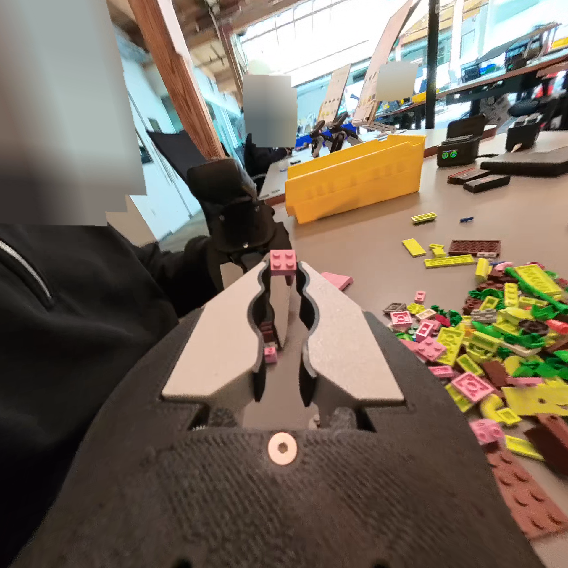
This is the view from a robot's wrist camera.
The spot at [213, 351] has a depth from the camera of 7.6 centimeters.
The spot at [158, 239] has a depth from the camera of 405.7 centimeters.
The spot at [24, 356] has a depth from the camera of 18.4 centimeters.
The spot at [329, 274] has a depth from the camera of 32.5 centimeters.
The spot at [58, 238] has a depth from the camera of 25.5 centimeters.
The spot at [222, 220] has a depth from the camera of 26.5 centimeters.
